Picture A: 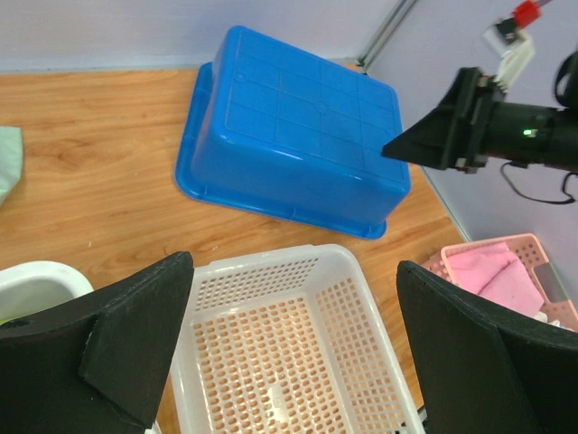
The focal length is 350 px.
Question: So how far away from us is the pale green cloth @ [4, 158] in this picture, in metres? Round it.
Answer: 0.44 metres

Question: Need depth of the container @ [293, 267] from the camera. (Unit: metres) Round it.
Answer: 0.48 metres

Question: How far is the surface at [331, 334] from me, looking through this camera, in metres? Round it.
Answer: 0.52 metres

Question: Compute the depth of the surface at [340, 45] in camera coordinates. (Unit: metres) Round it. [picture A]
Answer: 0.85 metres

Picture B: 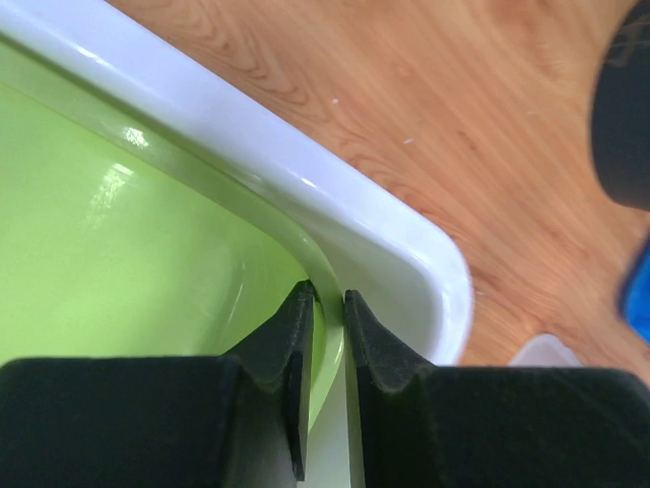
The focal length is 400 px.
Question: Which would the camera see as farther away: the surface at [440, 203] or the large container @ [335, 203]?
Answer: the surface at [440, 203]

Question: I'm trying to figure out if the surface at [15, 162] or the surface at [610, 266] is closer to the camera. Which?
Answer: the surface at [15, 162]

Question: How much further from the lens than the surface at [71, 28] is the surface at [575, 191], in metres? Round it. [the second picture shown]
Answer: 0.29 metres

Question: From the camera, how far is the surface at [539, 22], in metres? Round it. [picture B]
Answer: 0.31 metres

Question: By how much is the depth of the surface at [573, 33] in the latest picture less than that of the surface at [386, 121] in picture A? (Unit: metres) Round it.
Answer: 0.30 metres

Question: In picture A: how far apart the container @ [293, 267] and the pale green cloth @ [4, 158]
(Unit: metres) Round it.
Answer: 0.40 metres

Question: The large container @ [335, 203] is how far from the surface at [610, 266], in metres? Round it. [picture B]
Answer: 0.45 metres

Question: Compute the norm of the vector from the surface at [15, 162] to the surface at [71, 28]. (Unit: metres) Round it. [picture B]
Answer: 0.11 metres

